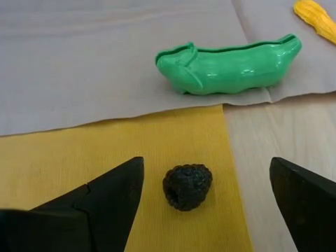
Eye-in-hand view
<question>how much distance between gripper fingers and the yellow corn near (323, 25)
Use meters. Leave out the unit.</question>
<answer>0.169</answer>
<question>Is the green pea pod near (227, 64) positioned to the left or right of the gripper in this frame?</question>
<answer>right</answer>
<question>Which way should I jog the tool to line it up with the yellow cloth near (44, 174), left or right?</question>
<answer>left</answer>
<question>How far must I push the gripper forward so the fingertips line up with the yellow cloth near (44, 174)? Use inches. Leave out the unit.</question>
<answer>0.6</answer>
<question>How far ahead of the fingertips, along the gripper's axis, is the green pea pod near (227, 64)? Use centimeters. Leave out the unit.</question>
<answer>4.9</answer>
